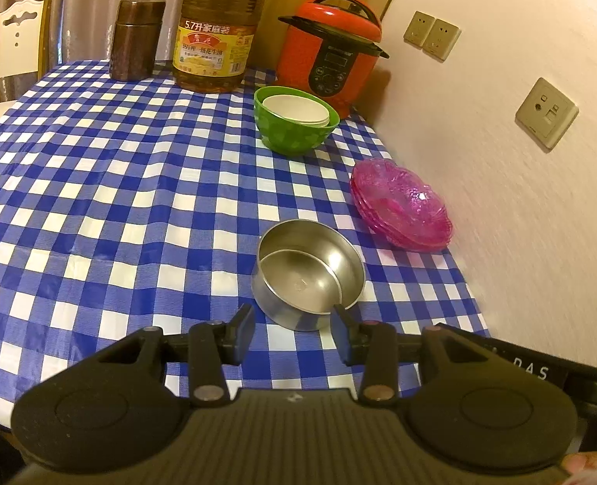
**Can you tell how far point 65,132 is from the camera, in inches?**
13.3 inches.

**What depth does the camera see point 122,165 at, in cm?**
34.3 centimeters.

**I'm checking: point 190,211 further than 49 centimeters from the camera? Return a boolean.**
False

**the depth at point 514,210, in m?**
0.344 meters.

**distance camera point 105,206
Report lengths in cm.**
29.4 centimeters.

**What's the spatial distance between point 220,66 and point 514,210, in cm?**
59.3 centimeters.

